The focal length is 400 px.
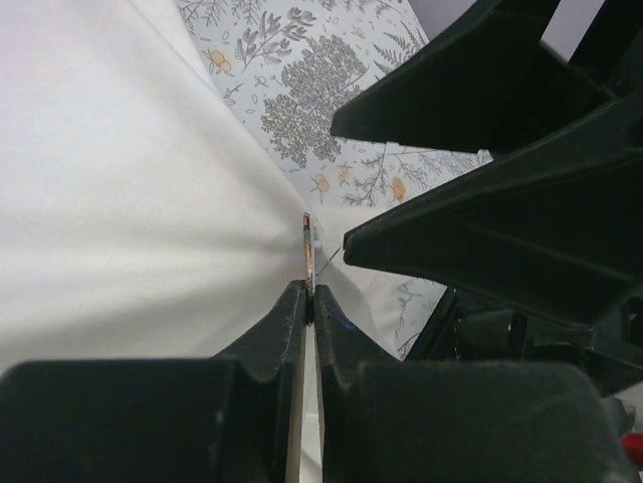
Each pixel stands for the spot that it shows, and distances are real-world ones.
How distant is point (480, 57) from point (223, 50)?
194 millimetres

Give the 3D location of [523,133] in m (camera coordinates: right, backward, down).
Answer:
(0.091, -0.168, -0.048)

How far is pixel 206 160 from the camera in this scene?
221 mm

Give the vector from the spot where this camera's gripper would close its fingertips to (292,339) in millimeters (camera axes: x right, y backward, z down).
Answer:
(-4, 57, 4)

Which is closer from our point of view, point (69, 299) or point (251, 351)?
point (251, 351)

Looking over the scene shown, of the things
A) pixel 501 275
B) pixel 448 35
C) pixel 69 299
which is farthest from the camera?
pixel 69 299

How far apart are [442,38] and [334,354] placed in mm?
139

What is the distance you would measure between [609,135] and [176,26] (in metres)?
0.230

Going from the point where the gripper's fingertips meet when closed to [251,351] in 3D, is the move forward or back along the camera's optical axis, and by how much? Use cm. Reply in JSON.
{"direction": "back", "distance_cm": 6.6}

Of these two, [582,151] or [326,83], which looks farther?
[326,83]

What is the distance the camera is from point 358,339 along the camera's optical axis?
0.091 metres

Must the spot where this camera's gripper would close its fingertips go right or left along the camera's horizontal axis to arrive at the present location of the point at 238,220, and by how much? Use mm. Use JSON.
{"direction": "left", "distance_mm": 42}

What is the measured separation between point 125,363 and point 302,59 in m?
0.340

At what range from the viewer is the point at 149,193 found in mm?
208

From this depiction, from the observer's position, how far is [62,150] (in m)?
0.193

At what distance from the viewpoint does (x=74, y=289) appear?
0.180 m

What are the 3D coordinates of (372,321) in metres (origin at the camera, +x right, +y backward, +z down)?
(0.047, -0.318, 0.061)

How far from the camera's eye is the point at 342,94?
1.155ft

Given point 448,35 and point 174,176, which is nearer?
point 448,35

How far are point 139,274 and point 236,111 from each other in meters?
0.141

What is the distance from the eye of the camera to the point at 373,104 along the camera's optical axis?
17.2cm

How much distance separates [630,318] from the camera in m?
0.267

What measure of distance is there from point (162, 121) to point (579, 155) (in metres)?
0.199

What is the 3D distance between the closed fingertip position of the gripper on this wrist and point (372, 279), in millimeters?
185

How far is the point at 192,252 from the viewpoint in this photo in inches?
8.39

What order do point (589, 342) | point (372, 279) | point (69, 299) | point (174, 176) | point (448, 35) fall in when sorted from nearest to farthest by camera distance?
point (448, 35)
point (69, 299)
point (174, 176)
point (589, 342)
point (372, 279)

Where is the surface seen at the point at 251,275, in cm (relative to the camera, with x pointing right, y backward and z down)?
(-3.6, -22.7, 1.7)
